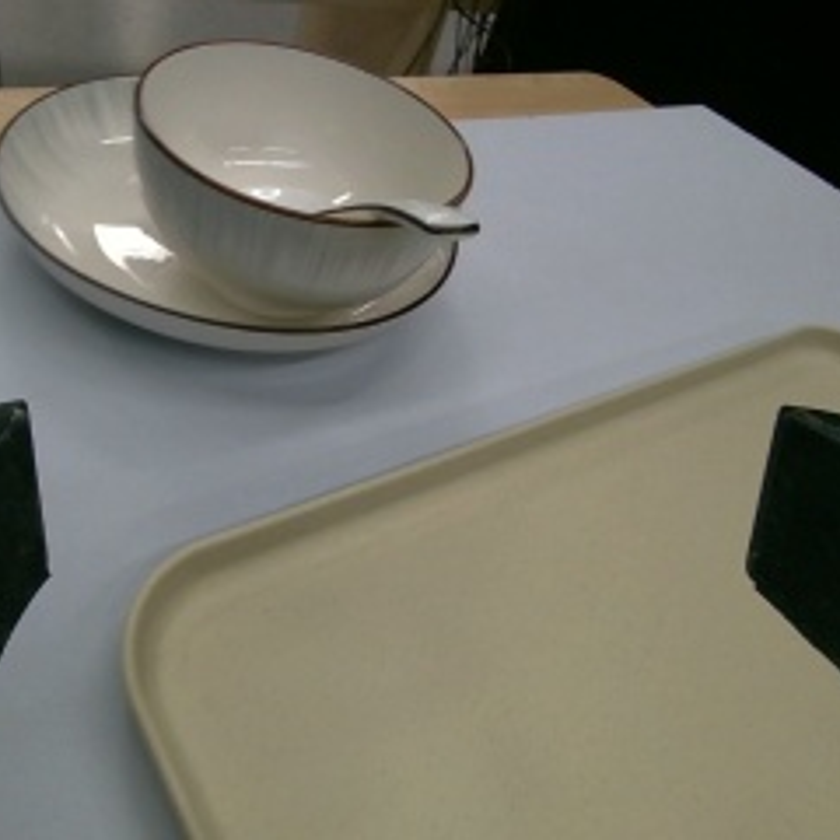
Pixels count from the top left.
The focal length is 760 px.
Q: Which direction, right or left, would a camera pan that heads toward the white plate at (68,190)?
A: Left.
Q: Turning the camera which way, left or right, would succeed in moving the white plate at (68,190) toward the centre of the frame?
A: Left.
